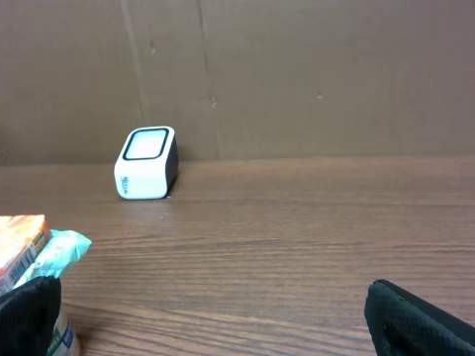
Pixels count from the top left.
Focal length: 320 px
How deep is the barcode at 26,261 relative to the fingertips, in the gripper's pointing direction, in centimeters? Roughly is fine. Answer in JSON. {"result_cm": 11}
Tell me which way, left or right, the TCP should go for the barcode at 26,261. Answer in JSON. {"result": "left"}
